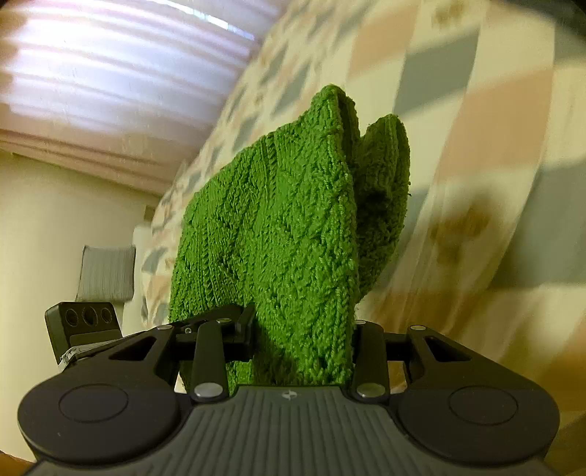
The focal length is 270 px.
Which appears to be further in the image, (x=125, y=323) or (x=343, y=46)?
(x=125, y=323)

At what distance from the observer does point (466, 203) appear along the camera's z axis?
0.851 feet

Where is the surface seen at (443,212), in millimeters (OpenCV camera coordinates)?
(176, -42, 282)

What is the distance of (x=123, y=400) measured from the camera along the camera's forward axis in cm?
4.8

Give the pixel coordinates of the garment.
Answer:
(278,234)

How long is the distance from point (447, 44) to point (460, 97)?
117 mm

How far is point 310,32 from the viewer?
2.206 feet

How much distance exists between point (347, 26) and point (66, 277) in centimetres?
198.5

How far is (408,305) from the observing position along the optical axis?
30.3 cm

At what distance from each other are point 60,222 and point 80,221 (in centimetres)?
17.1

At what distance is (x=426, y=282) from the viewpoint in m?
0.289

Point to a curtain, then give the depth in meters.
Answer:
(110, 73), 1.241 meters

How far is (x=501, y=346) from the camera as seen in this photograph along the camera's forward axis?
0.654 ft

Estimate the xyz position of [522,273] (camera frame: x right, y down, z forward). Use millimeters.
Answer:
(226, 24, 197)

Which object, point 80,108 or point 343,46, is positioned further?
point 80,108

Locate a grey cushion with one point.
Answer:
(106, 273)

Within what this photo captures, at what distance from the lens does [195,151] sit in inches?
77.00

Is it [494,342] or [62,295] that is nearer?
[494,342]

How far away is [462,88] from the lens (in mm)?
266

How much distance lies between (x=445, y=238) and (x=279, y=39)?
104.7 centimetres
